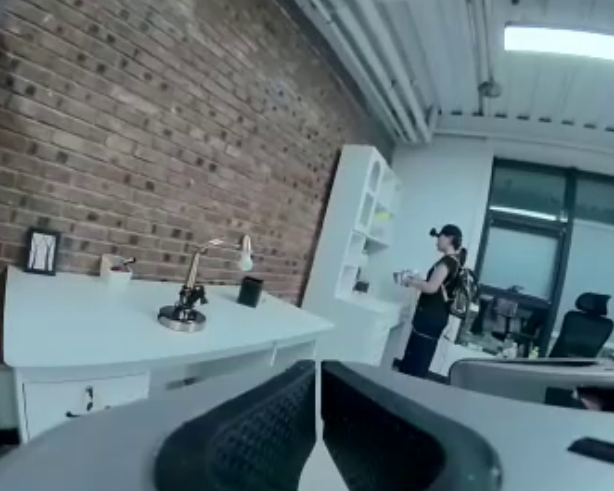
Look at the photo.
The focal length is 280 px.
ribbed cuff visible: No.
lamp (x, y): 188,304
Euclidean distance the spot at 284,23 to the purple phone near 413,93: Purple phone not visible.
viewer distance to the spot at 564,247: 2.32 m.
viewer distance to the desk near 76,327: 0.57 m.
